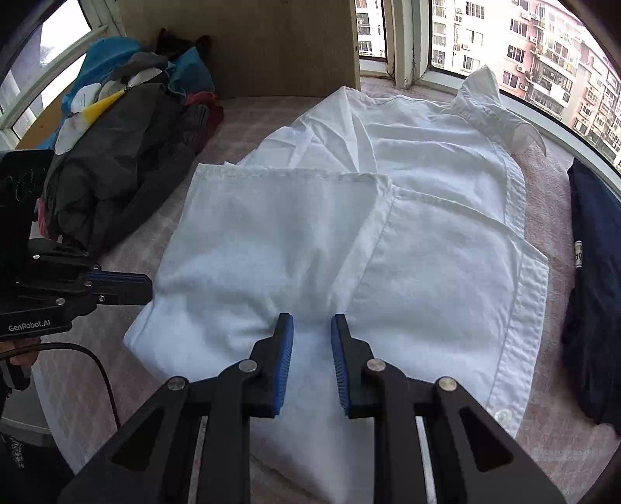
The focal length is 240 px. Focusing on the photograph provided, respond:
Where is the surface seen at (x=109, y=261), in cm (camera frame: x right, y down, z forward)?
(-22.7, 0.5, 19.7)

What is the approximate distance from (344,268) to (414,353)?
5.6 cm

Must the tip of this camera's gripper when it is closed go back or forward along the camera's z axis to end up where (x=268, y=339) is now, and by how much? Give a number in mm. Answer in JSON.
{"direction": "back", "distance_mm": 37}

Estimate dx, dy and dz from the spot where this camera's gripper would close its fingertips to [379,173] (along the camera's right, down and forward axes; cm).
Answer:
(4.5, -9.4, 2.3)

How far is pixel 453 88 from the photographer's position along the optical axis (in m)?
0.23

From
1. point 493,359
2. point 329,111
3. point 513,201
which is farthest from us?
point 329,111

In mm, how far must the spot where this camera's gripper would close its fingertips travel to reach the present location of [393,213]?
79

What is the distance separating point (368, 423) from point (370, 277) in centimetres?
7.3

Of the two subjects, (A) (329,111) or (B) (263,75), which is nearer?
(A) (329,111)

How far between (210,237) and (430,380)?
0.14m

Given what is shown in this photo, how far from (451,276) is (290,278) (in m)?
0.09

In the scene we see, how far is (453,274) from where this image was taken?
0.11 metres

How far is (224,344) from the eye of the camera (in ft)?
0.35

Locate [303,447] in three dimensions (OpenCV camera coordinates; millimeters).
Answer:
(-4, 89, 85)

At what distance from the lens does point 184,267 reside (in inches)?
4.69

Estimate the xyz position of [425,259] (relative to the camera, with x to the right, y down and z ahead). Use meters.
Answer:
(0.062, 0.001, 0.120)

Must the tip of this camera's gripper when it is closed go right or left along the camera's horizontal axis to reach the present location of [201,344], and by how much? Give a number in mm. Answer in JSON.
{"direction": "left", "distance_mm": 57}

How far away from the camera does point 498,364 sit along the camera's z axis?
91 millimetres

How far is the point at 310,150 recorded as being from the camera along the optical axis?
0.15 meters

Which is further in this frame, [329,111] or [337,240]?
[329,111]

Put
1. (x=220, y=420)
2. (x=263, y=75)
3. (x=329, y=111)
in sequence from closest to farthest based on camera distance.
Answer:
(x=220, y=420) → (x=329, y=111) → (x=263, y=75)

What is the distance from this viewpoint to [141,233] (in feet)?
0.68

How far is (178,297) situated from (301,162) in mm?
112

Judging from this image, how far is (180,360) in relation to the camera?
10.3 cm

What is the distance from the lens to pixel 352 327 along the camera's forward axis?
0.362ft

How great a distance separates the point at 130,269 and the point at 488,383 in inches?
11.80

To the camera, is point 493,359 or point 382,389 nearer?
point 382,389
